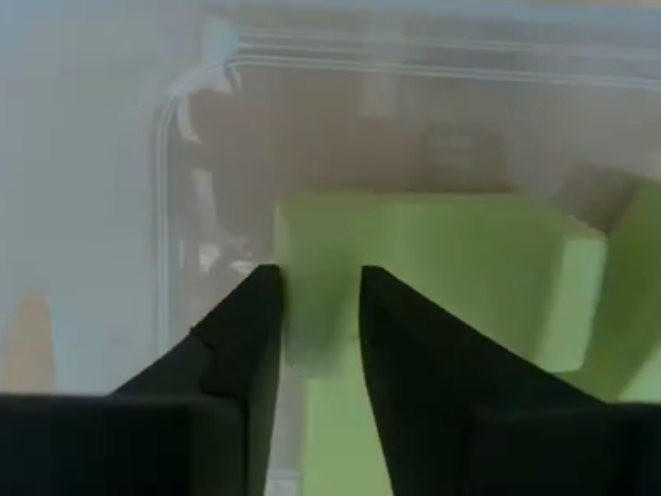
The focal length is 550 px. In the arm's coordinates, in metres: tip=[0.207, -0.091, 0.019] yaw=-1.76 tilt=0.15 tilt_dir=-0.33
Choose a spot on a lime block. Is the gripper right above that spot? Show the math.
Lime block: at (443, 269)
Spot straight below the gripper: (320, 289)
Gap right in the picture ≈ 0.029 m
Gap up in the picture ≈ 0.001 m
Picture right, in the arm's axes = (cos(yaw), sin(yaw)) = (cos(-1.76), sin(-1.76)) = (-0.188, -0.982)
Picture up, in the arm's axes = (-sin(yaw), cos(yaw)) = (0.982, -0.188)
Move = gap right × picture right + gap up × picture up = 0.029 × (-0.188, -0.982) + 0.001 × (0.982, -0.188) = (-0.004, -0.029) m
Goal = tip + move = (0.207, -0.091) + (-0.004, -0.029) = (0.203, -0.120) m
Length of the move = √((-0.004)² + (-0.029)²) = 0.029 m
Lined up (within 0.02 m)? 0.029 ≥ 0.02, so no
